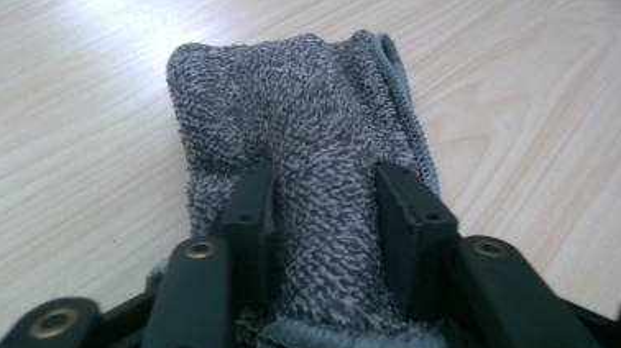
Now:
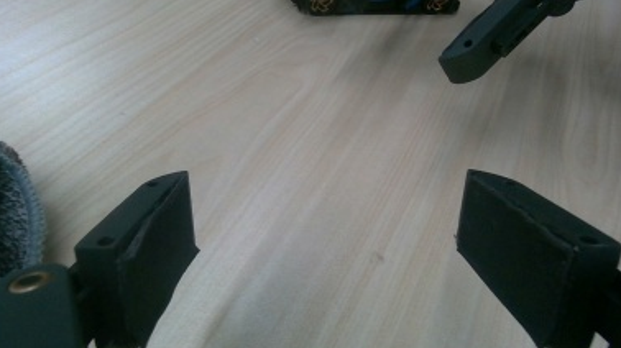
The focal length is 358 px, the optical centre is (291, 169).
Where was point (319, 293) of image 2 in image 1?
out of view
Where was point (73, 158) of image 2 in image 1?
hidden
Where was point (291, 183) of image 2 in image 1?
[608, 126]
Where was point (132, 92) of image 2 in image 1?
[427, 29]
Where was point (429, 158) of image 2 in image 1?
out of view
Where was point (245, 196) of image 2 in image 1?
[563, 130]
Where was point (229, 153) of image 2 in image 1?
[536, 91]
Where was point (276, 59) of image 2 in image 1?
[559, 16]
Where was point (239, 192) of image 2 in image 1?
[556, 126]
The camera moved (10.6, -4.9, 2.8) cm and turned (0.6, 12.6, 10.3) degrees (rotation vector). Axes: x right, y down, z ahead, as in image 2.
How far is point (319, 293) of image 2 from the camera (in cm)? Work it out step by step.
Same point in image 1: out of view, so can't triangulate
Depth ≈ 14.1 cm
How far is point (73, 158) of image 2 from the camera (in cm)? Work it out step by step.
Same point in image 1: hidden, so can't triangulate
Depth ≈ 16.9 cm
